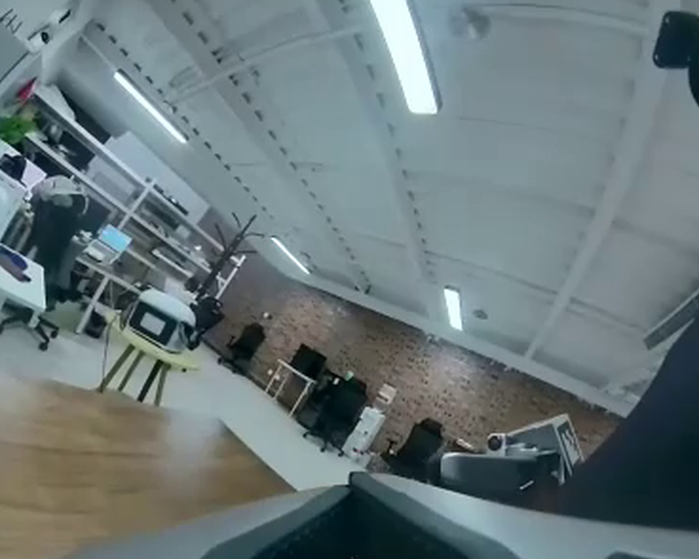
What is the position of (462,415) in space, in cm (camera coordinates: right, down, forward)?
(173.0, 199.6, 381.3)

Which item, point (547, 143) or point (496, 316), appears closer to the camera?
point (547, 143)

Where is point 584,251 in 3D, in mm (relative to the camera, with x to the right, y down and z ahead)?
(1844, -297, 1943)

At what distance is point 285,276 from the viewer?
5980 millimetres

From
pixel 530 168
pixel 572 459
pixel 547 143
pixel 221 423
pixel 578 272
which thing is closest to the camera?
pixel 572 459

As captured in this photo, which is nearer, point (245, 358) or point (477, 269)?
point (477, 269)

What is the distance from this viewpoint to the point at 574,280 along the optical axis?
2241mm

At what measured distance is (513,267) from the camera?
281.1cm

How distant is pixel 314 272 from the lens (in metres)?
5.65

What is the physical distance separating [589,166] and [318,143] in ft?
7.57

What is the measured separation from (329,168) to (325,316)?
2.90m

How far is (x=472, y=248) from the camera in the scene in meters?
2.97

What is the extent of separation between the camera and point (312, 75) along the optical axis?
6.968 ft

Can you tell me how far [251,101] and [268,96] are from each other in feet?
0.93

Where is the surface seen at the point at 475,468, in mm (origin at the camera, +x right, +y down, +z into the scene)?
(100, 142, 179)

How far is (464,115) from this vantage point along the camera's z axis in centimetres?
181.3

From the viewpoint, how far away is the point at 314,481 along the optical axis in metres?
2.37

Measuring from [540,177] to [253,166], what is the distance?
334.6cm

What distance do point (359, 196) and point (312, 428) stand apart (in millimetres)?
3309

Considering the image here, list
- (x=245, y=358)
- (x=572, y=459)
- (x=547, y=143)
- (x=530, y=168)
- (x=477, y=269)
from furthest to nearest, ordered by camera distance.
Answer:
(x=245, y=358)
(x=477, y=269)
(x=530, y=168)
(x=547, y=143)
(x=572, y=459)

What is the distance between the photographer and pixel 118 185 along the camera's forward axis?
3.71 m

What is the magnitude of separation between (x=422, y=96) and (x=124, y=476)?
1.88 m

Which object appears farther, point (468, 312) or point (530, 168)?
point (468, 312)
